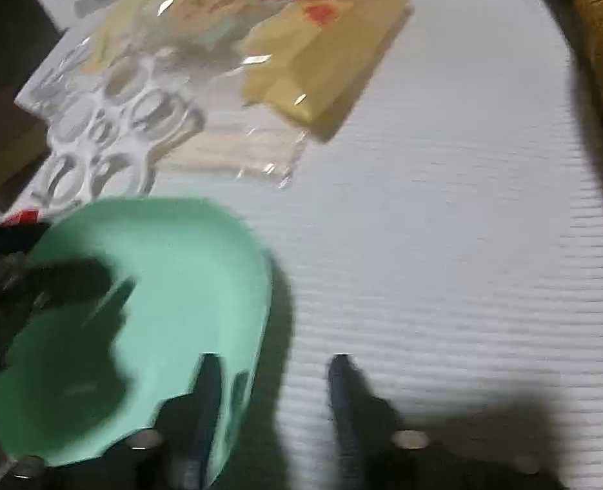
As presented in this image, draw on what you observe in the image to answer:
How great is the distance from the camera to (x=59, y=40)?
1.138ft

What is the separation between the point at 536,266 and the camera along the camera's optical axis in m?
0.141

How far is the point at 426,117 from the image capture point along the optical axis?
0.187 metres

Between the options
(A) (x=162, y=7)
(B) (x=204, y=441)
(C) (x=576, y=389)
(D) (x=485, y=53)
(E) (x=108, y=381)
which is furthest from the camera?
(A) (x=162, y=7)

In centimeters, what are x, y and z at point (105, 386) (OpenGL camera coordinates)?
(-8.4, -6.1, -14.9)

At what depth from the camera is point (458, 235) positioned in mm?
155

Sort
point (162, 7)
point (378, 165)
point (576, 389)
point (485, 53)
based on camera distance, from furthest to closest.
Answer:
point (162, 7) → point (485, 53) → point (378, 165) → point (576, 389)

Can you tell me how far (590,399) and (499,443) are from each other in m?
0.041

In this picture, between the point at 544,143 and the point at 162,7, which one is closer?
the point at 544,143

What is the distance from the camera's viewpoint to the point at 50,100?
272 mm

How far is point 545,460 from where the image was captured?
10.7 centimetres

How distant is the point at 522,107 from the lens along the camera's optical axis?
180mm

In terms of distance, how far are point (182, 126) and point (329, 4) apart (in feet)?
0.377

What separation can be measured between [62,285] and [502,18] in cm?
30.7

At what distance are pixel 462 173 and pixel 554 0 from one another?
0.216 m

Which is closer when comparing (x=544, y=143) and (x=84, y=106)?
(x=544, y=143)

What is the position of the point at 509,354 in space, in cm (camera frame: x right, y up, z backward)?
(7.7, -3.9, -12.8)

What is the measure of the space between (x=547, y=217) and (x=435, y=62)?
0.369ft

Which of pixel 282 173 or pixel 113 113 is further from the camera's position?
pixel 113 113

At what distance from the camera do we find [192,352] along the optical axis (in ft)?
0.494

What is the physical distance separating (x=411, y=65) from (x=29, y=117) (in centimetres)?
25.4

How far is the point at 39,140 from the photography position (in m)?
0.225

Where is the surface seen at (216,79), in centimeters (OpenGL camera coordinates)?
(-5.0, 10.0, -22.1)
